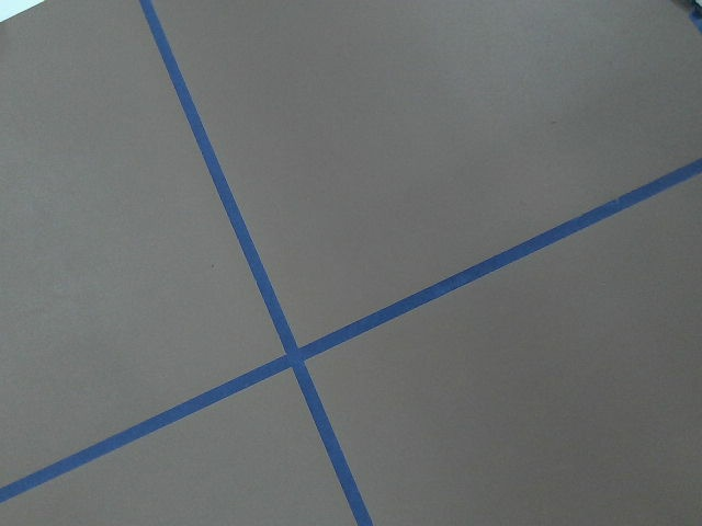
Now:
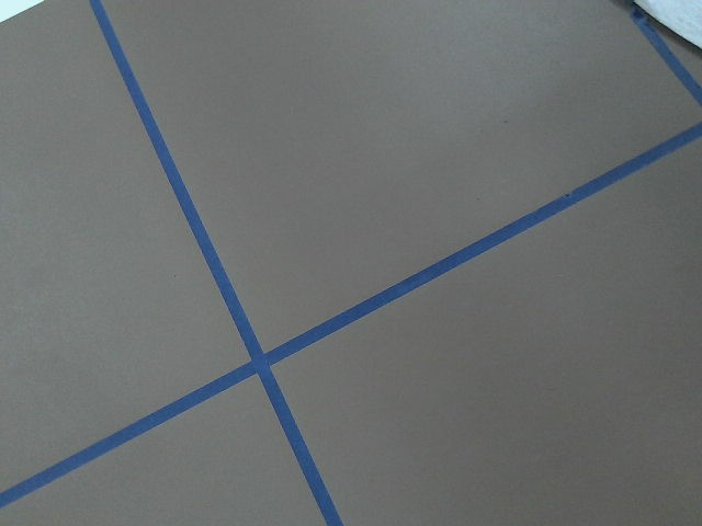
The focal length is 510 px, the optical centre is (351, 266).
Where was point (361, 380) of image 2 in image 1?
[395, 380]
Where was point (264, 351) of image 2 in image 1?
[299, 345]
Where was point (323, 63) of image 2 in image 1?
[367, 55]
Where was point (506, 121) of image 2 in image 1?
[554, 121]
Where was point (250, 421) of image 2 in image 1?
[283, 414]
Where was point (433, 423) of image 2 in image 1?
[467, 427]
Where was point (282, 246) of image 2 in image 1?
[320, 240]
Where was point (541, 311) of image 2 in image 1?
[582, 319]
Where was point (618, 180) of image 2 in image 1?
[668, 187]
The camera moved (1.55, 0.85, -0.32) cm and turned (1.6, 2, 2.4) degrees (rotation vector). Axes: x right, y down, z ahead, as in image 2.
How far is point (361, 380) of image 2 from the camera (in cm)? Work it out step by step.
Match in image 1: (395, 380)
Lens distortion: small
Corrected for the turn = (395, 380) rotated by (-1.6, -2, -2.4) degrees = (382, 393)
Disparity in x = 382 − 361 = 21 px
Pixels from centre = 382 − 351 = 31 px
Depth = (focal length × move right − pixels from centre × move ahead) ÷ disparity = (510 × 1.55 − 31 × (-0.32)) ÷ 21 = (790.5 − (-9.92)) ÷ 21 = 800.42 ÷ 21 = 38.1 cm
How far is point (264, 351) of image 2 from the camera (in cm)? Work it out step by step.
Match in image 1: (299, 345)
Lens distortion: small
Corrected for the turn = (299, 345) rotated by (-1.6, -2, -2.4) degrees = (284, 363)
Disparity in x = 284 − 264 = 20 px
Pixels from centre = 284 − 351 = -67 px
Depth = (focal length × move right − pixels from centre × move ahead) ÷ disparity = (510 × 1.55 − (-67) × (-0.32)) ÷ 20 = (790.5 − 21.44) ÷ 20 = 769.06 ÷ 20 = 38.5 cm
